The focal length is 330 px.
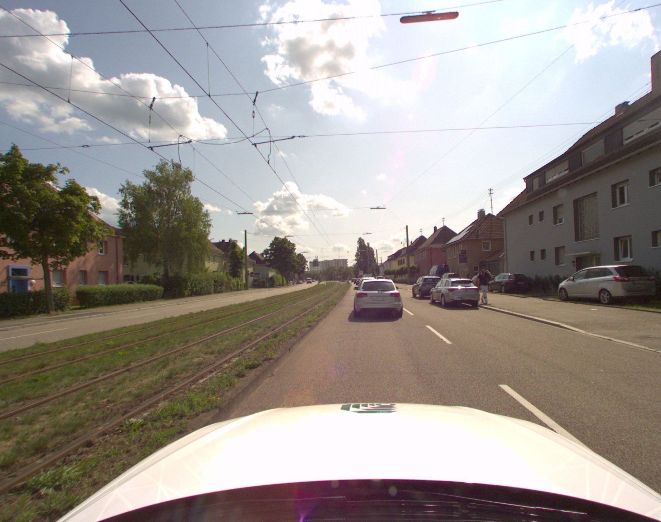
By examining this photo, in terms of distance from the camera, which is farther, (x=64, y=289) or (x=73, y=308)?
(x=73, y=308)

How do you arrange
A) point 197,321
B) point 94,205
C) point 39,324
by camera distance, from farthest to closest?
point 94,205, point 39,324, point 197,321

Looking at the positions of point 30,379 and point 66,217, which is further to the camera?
point 66,217

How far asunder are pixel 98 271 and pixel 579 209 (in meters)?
39.2

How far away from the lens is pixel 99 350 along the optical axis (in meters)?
7.96

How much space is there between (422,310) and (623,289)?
316 inches

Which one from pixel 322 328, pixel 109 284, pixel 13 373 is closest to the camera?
pixel 13 373

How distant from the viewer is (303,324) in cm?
978

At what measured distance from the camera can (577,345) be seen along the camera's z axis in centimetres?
670

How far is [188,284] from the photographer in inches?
1603

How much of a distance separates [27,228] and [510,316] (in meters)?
25.1

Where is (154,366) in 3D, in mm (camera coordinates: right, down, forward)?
(-2908, 1774, 5905)

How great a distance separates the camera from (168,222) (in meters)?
40.1

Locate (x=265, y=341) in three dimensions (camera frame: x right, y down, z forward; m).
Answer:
(-1.41, 1.82, 7.66)

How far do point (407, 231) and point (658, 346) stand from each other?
5616 cm

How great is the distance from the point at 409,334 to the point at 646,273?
448 inches

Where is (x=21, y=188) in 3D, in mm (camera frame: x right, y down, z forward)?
(-15976, -3662, 19528)

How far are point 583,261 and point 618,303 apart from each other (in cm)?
721

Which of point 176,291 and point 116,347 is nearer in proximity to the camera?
point 116,347

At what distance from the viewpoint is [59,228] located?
816 inches

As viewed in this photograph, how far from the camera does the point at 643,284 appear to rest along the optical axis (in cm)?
1206

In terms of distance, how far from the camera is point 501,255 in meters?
32.3

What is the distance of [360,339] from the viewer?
8.14 m
